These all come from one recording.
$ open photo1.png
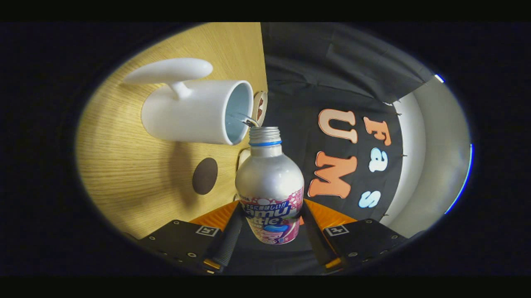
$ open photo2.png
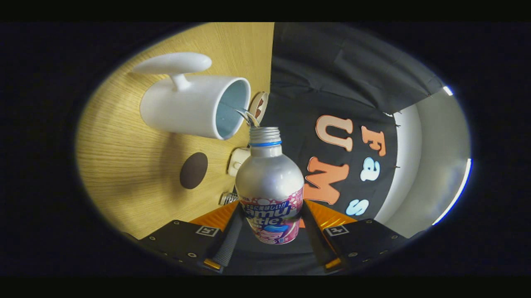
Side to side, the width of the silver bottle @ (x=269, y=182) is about 0.060 meters.
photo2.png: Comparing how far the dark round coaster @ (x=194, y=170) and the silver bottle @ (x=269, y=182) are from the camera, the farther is the dark round coaster.
